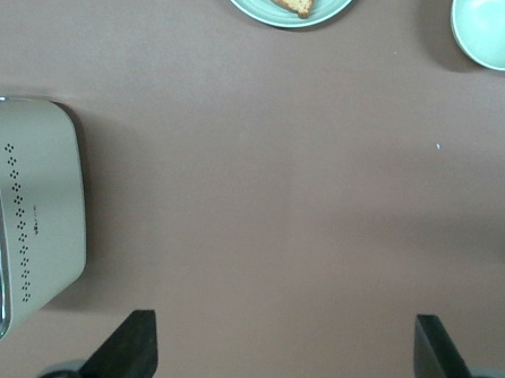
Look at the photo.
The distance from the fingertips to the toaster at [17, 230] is 40.1 centimeters.
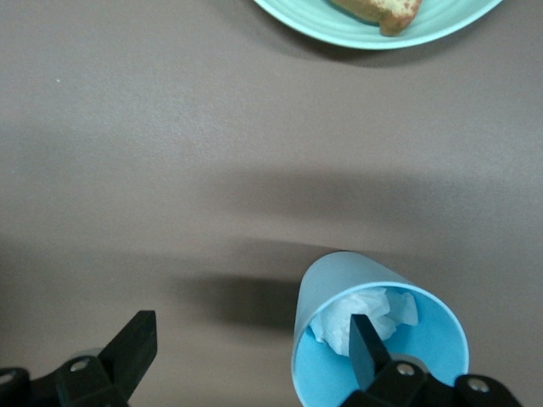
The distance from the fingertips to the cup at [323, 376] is 4.6 centimeters.
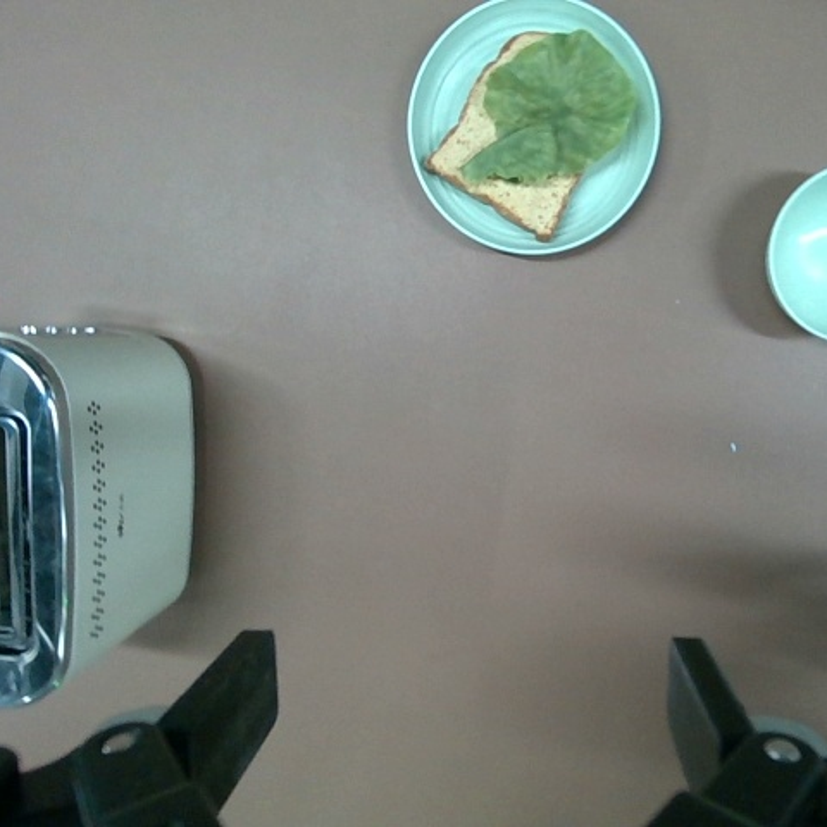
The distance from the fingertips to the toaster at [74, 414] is 38.8 centimeters.
